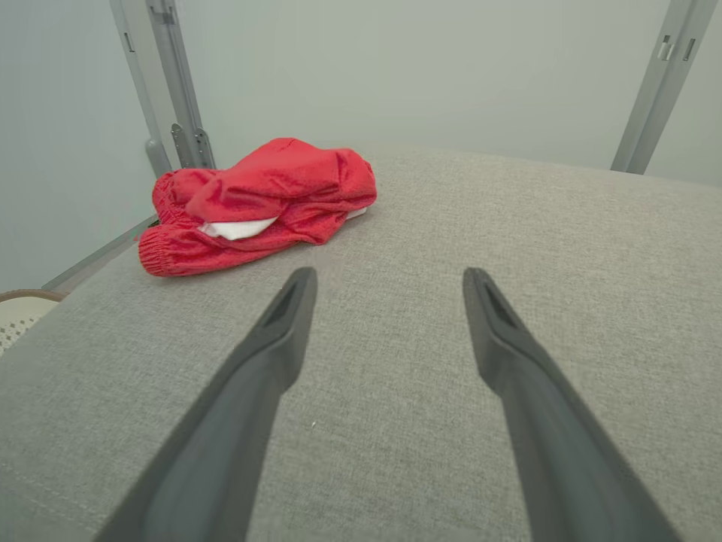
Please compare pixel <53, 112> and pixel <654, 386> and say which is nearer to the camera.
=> pixel <654, 386>
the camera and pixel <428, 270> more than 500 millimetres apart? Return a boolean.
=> false
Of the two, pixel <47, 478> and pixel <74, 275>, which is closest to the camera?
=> pixel <47, 478>
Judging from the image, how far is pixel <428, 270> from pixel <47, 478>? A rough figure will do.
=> 249 millimetres
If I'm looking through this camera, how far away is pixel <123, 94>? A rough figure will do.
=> 725 millimetres
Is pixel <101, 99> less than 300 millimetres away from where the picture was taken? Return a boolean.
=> false
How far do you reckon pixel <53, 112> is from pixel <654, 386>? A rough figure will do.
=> 873 millimetres
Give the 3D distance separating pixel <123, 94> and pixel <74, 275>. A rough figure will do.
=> 372 millimetres
